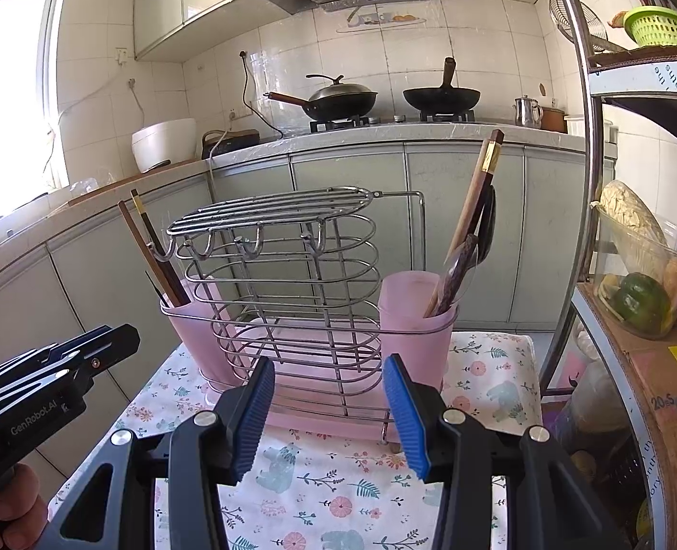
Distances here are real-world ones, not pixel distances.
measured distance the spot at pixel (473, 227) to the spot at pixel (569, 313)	48 centimetres
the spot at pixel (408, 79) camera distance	117 centimetres
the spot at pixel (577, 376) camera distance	61 centimetres
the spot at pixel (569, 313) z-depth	46 centimetres
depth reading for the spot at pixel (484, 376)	31 centimetres
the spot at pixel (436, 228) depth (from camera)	94 centimetres
